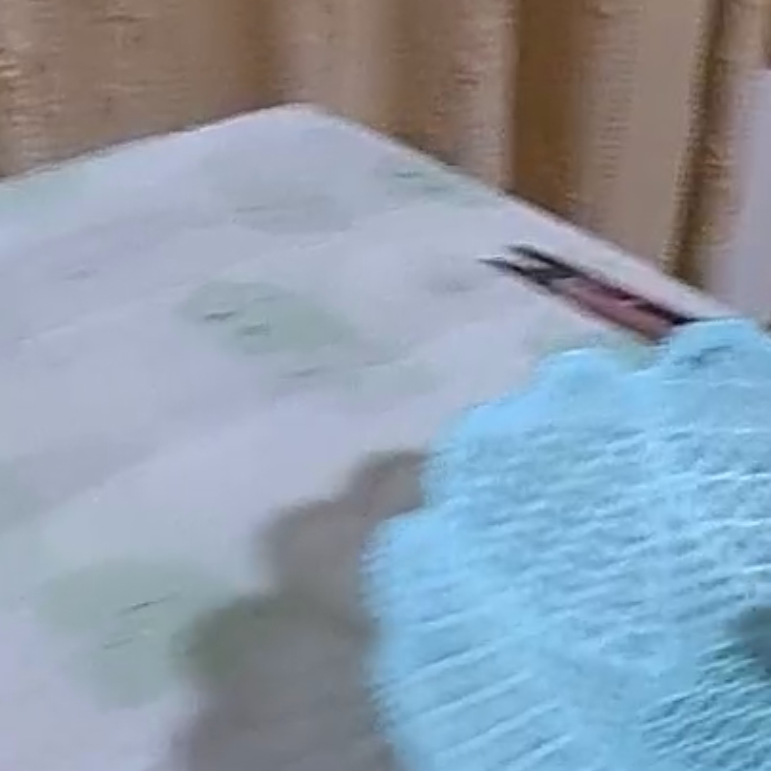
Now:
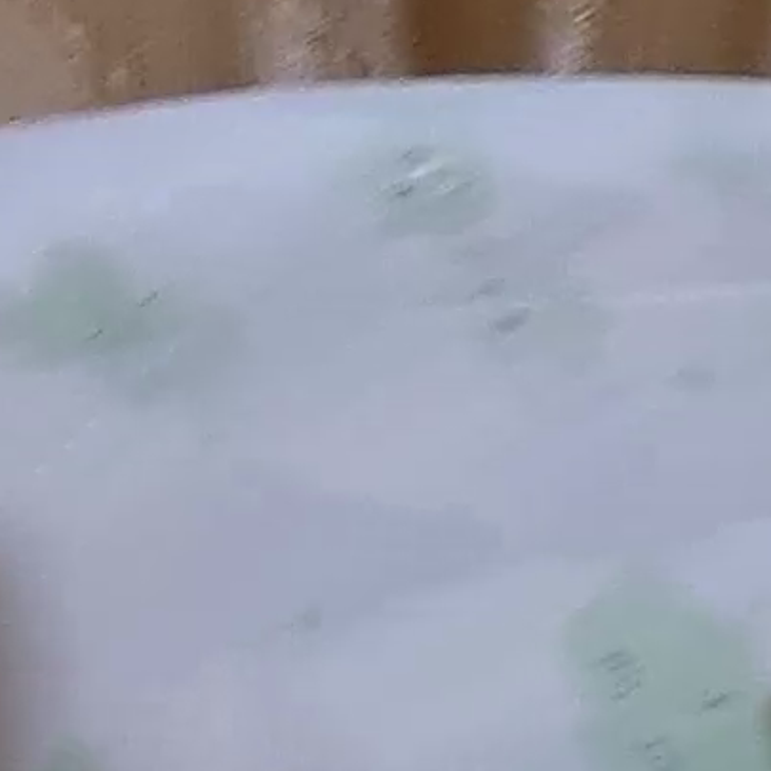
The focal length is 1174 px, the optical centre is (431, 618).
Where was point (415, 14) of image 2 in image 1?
out of view
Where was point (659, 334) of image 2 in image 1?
out of view
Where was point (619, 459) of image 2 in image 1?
out of view
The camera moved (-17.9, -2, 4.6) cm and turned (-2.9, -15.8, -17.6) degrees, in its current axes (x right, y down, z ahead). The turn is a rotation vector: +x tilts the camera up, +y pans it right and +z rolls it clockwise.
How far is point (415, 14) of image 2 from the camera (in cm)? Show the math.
Same point in image 1: out of view, so can't triangulate
Estimated depth ≈ 61.1 cm
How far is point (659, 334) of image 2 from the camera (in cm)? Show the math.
Same point in image 1: out of view, so can't triangulate
Estimated depth ≈ 30.8 cm
